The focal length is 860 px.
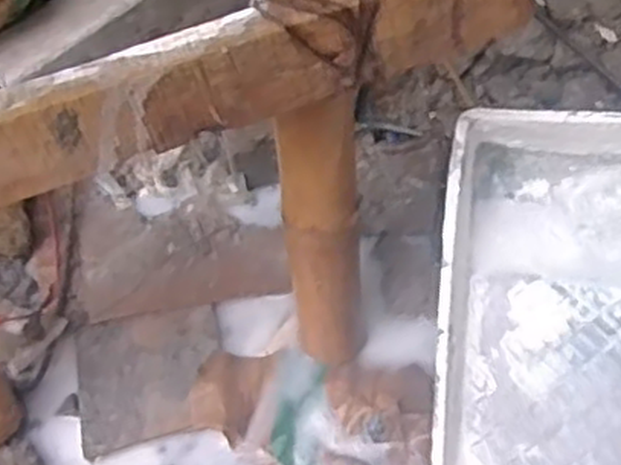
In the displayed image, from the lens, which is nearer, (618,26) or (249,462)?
(249,462)

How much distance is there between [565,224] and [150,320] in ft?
1.183

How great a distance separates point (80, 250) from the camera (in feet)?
2.598

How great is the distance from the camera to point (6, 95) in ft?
1.582

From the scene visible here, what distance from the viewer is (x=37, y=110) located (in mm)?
473

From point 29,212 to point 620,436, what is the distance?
542 mm

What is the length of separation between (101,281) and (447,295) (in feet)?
1.071

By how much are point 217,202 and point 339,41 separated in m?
0.357

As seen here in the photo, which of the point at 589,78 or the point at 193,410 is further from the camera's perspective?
the point at 589,78

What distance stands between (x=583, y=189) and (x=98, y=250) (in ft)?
1.406

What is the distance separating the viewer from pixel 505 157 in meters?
0.678

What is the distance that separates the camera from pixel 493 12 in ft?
1.689

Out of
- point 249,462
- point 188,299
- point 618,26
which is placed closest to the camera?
point 249,462

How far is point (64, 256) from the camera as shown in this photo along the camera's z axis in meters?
0.788

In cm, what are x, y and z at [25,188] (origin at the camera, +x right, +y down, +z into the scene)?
(-16.7, -2.6, 50.2)

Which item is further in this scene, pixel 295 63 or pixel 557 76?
pixel 557 76

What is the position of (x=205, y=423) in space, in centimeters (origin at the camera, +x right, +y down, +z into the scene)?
(-8.4, 15.3, 69.7)

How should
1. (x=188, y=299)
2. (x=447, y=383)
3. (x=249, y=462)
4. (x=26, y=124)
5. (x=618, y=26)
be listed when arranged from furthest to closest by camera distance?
(x=618, y=26), (x=188, y=299), (x=249, y=462), (x=447, y=383), (x=26, y=124)

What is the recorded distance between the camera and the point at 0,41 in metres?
0.798

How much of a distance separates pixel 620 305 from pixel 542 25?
34.0 centimetres

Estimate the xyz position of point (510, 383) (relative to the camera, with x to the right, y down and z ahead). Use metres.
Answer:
(0.140, 0.106, 0.607)

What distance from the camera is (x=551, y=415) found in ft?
1.962

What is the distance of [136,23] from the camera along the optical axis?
2.601ft
